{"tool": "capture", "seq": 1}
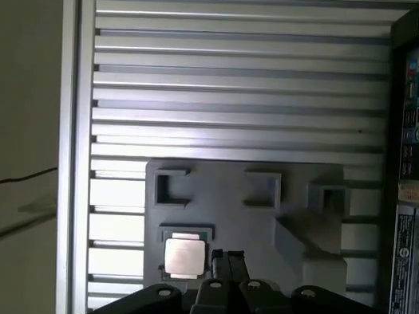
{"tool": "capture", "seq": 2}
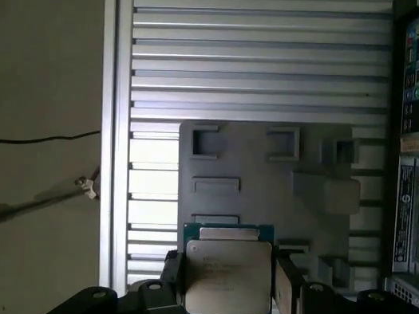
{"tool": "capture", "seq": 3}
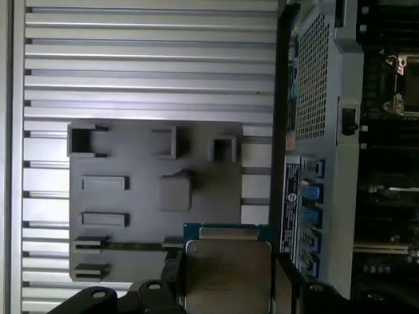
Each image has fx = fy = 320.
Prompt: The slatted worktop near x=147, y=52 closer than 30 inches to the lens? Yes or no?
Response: yes

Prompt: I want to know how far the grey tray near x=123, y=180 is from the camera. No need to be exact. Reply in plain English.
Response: As far as I can tell, the grey tray near x=123, y=180 is 15 inches from the camera.

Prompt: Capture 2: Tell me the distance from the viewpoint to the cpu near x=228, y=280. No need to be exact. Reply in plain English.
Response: The distance between the lens and the cpu near x=228, y=280 is 6 inches.

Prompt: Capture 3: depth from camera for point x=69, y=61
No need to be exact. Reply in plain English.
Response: The camera sees point x=69, y=61 at a depth of 16 inches.

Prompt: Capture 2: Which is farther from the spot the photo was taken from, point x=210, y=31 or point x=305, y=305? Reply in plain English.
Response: Comparing point x=210, y=31 with point x=305, y=305, the object at greater depth is point x=210, y=31.

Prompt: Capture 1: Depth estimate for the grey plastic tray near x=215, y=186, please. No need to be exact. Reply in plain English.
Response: Looking through the camera, the grey plastic tray near x=215, y=186 is about 14 inches away.

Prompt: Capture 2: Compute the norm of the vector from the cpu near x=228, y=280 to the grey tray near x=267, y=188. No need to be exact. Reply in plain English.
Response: The estimated distance from the grey tray near x=267, y=188 to the cpu near x=228, y=280 is 10 inches.

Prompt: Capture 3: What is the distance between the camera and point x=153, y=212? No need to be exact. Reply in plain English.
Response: The range from the camera to point x=153, y=212 is 16 inches.

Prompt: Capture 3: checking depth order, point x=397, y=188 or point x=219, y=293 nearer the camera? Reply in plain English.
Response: Of point x=397, y=188 and point x=219, y=293, the one in front from the camera's view is point x=219, y=293.

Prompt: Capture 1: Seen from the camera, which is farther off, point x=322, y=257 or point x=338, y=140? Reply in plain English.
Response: Given point x=322, y=257 and point x=338, y=140, the farther one from the lens is point x=338, y=140.

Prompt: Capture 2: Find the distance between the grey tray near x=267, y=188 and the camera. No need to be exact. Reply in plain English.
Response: Relative to the camera, the grey tray near x=267, y=188 sits at a depth of 16 inches.

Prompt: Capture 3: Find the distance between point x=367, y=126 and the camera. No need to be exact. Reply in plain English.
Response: The distance between the lens and point x=367, y=126 is 14 inches.

